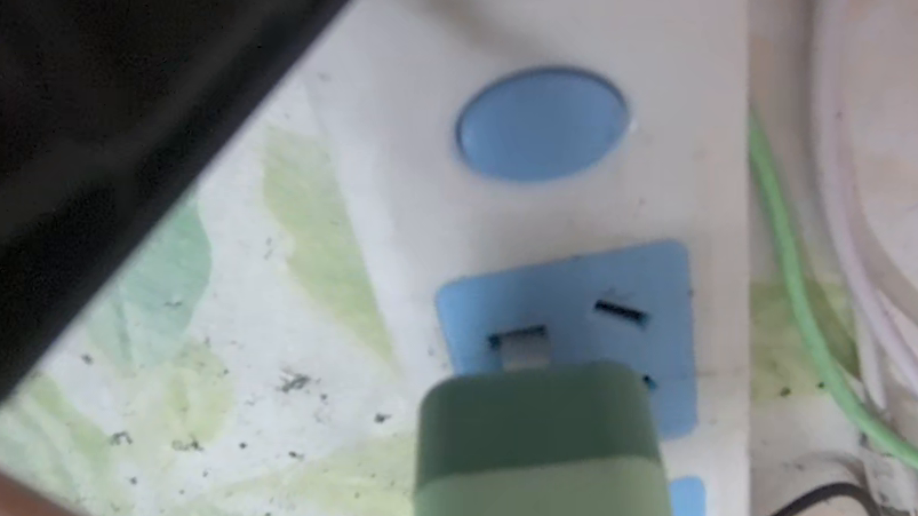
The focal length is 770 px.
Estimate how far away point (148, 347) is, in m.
0.134
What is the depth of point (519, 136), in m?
0.090
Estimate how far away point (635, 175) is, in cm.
9.5
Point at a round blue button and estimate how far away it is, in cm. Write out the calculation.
Position in the image: (541, 122)
Opposite edges: (458, 142), (627, 108)
Apparent span = sqrt((627 - 458)^2 + (142 - 108)^2) = 172 px
Physical span: about 2.0 cm
Distance = focal length * physical span / apparent span = 770 * 2.0 / 172 = 9.0 cm
